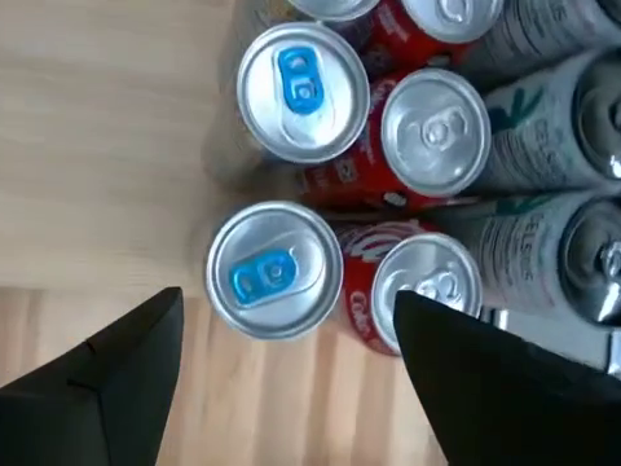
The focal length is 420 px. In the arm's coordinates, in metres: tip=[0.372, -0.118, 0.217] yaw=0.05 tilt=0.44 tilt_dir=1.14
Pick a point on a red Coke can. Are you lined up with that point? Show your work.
Red Coke can: pixel (412, 163)
Where the gripper would land: (260, 286)
Error right in the image ≈ 0.067 m
Error up in the image ≈ 0.051 m
Image right, in the arm's axes = (cos(yaw), sin(yaw)) = (cos(0.05), sin(0.05)) = (0.999, 0.050)
Image up, in the arm's axes = (-sin(yaw), cos(yaw)) = (-0.050, 0.999)
Move = error right * image right + error up * image up = 0.067 * (0.999, 0.050) + 0.051 * (-0.050, 0.999) = (0.064, 0.054) m
Goal = tip + move = (0.372, -0.118) + (0.064, 0.054) = (0.436, -0.064) m
Distance to move = sqrt(0.064^2 + 0.054^2) = 0.084 m
Lined up (within 0.02 m)? 0.084 >= 0.02, so no
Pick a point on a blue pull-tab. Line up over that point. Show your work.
Blue pull-tab: pixel (302, 84)
Where the gripper would land: (260, 286)
Error right in the image ≈ 0.014 m
Error up in the image ≈ 0.074 m
Image right, in the arm's axes = (cos(yaw), sin(yaw)) = (cos(0.05), sin(0.05)) = (0.999, 0.050)
Image up, in the arm's axes = (-sin(yaw), cos(yaw)) = (-0.050, 0.999)
Move = error right * image right + error up * image up = 0.014 * (0.999, 0.050) + 0.074 * (-0.050, 0.999) = (0.010, 0.075) m
Goal = tip + move = (0.372, -0.118) + (0.010, 0.075) = (0.382, -0.043) m
Distance to move = sqrt(0.010^2 + 0.075^2) = 0.076 m
Lined up already (within 0.02 m)? 0.076 >= 0.02, so no
